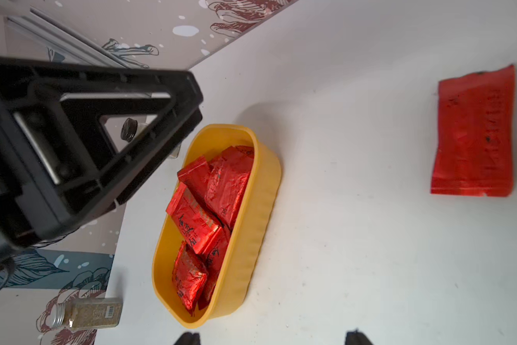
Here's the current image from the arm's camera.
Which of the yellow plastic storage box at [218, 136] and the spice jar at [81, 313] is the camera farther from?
the spice jar
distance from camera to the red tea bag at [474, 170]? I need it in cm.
approx. 21.5 cm
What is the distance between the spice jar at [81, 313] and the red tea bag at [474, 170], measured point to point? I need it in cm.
approx. 66.5 cm
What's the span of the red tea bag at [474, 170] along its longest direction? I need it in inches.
approx. 4.1 in
